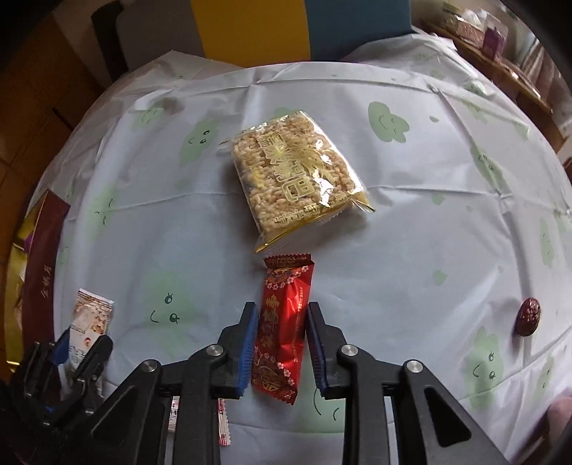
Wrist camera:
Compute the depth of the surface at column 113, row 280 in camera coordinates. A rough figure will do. 6 in
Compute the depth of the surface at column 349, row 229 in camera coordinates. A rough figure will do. 6 in
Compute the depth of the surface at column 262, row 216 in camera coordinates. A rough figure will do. 5 in
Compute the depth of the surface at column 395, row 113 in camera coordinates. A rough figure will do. 7 in
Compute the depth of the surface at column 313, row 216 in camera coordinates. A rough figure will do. 5 in
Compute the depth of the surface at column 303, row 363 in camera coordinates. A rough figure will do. 5 in
